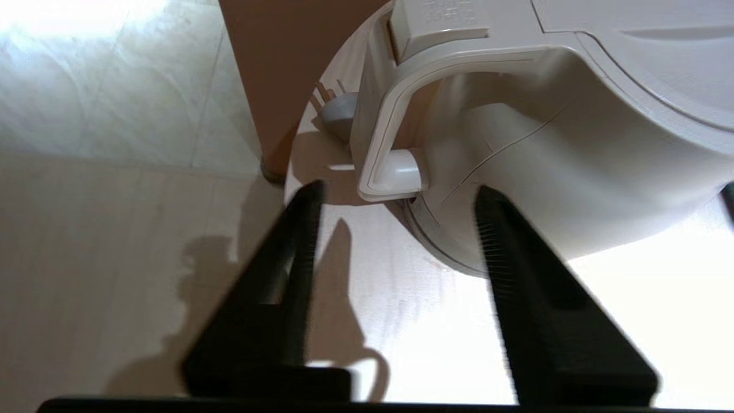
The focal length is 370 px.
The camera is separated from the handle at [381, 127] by 182 millimeters.
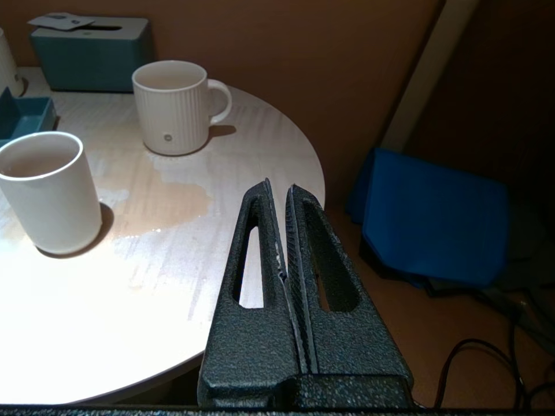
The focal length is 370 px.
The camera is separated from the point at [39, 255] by 355 millimeters.
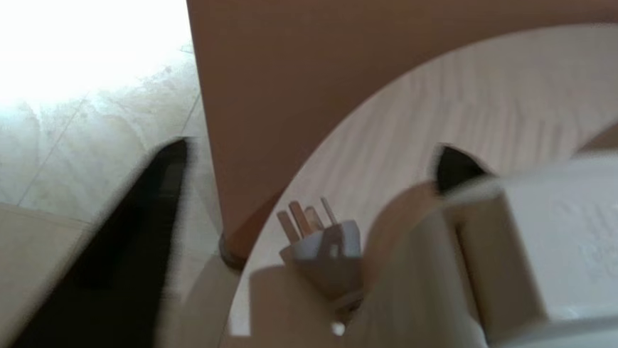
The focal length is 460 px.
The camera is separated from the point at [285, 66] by 515 millimeters.
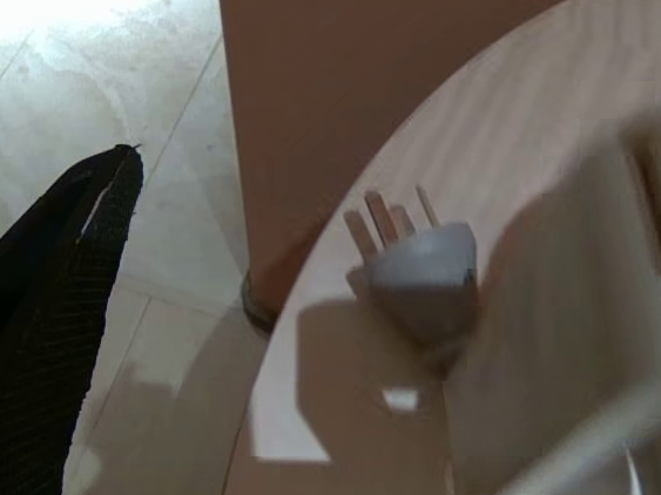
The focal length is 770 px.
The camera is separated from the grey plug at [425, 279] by 234 millimeters.
